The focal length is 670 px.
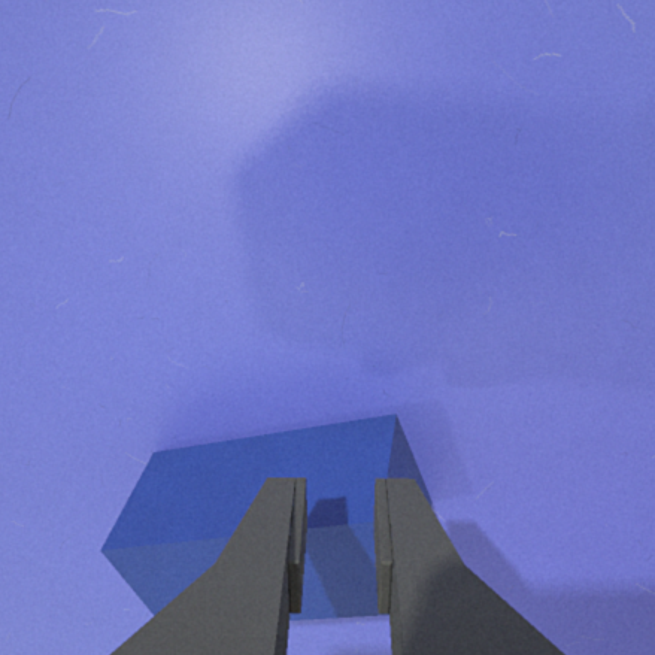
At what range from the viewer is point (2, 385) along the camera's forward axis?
0.212 m

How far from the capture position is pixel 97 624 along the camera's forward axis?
11.33 inches

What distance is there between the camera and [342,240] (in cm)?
16.0

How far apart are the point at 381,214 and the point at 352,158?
0.047 feet

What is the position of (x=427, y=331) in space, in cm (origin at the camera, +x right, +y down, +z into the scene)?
(2.6, 0.1, 17.1)

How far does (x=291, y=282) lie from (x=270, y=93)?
0.047 metres

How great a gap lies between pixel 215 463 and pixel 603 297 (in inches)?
4.62

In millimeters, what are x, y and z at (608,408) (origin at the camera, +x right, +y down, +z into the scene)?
(74, 21, 174)

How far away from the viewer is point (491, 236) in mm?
152

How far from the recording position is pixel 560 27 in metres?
0.126

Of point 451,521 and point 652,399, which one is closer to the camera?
point 652,399

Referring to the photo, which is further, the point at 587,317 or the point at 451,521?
the point at 451,521

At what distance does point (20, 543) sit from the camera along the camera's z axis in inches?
10.32

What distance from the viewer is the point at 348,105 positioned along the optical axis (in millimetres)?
142

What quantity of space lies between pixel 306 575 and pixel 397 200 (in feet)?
0.325

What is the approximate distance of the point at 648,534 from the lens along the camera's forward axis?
19.8cm
